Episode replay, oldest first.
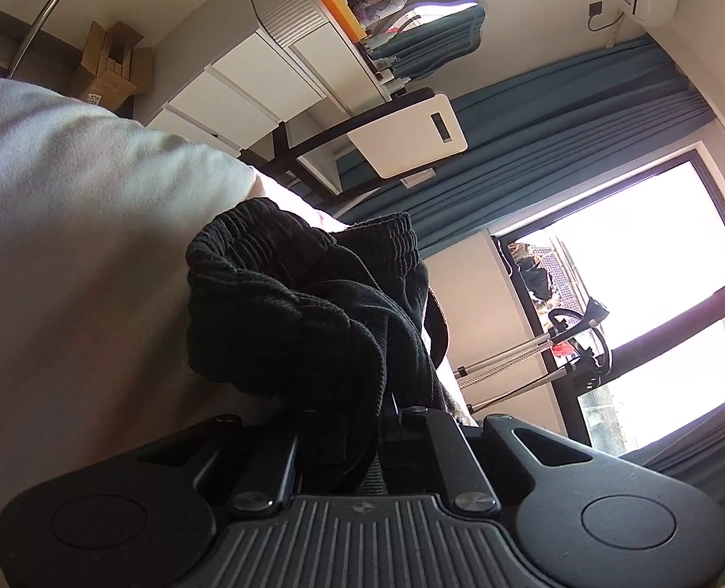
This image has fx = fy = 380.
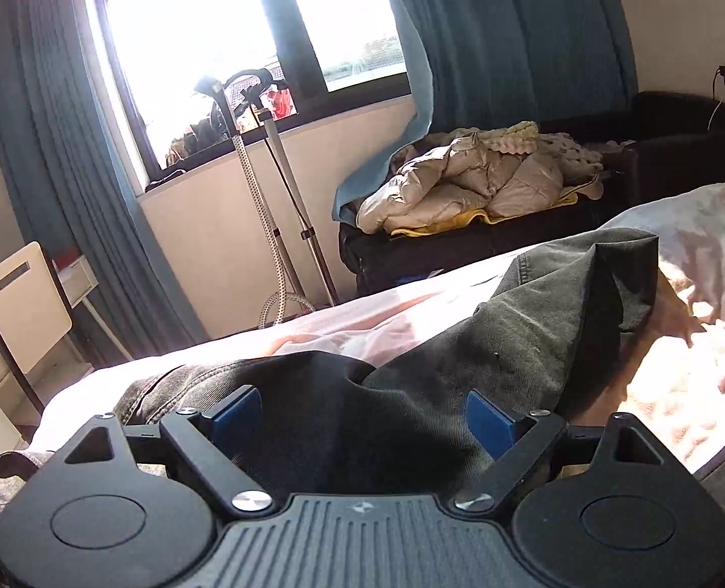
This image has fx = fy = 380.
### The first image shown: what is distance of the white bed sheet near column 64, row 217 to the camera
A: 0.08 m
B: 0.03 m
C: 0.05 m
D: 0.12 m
D: 0.12 m

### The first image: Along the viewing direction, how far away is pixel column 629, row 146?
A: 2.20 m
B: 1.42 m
B: 1.42 m

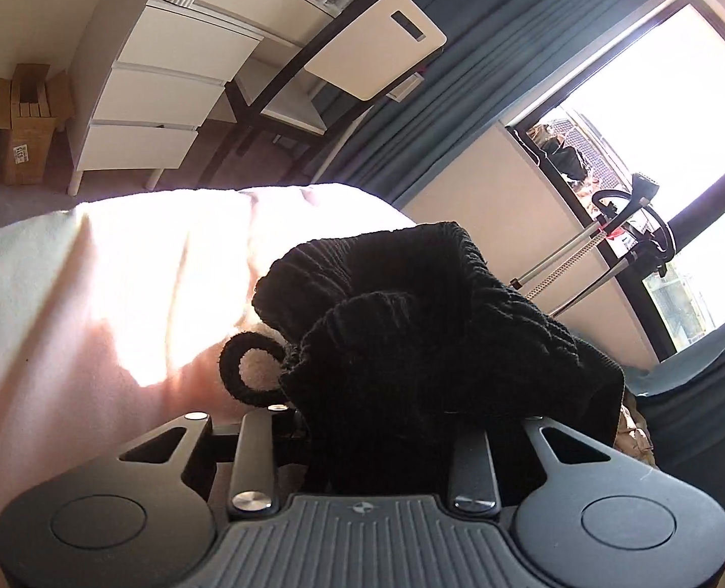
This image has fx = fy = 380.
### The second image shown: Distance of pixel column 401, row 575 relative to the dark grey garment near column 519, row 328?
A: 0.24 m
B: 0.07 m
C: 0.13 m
A: 0.24 m

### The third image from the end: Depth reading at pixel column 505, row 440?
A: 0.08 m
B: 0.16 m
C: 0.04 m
A: 0.08 m

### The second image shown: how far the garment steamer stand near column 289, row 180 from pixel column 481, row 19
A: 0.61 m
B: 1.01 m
B: 1.01 m

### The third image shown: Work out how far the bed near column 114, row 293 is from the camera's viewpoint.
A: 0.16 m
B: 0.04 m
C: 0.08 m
A: 0.16 m

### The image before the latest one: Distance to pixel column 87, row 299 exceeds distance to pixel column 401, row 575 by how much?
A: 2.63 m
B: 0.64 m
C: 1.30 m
C: 1.30 m

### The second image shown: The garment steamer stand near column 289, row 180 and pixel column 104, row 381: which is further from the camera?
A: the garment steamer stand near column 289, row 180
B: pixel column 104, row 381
A: the garment steamer stand near column 289, row 180

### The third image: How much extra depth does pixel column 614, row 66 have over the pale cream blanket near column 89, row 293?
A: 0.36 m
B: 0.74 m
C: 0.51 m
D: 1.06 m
D: 1.06 m

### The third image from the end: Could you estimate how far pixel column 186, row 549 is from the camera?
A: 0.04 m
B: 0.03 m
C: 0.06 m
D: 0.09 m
A: 0.04 m

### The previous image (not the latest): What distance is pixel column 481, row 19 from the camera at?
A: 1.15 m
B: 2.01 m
A: 1.15 m

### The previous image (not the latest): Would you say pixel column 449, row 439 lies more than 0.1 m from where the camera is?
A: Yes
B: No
A: Yes

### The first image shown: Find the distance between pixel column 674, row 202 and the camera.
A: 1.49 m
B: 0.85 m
A: 1.49 m

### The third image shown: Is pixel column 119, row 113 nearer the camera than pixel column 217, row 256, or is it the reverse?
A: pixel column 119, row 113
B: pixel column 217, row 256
B: pixel column 217, row 256

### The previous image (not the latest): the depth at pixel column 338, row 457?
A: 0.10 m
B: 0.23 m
B: 0.23 m

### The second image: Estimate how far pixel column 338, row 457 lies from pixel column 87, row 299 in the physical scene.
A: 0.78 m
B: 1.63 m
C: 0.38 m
B: 1.63 m

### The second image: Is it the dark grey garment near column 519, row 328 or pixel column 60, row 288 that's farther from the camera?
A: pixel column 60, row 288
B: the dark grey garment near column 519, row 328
A: pixel column 60, row 288

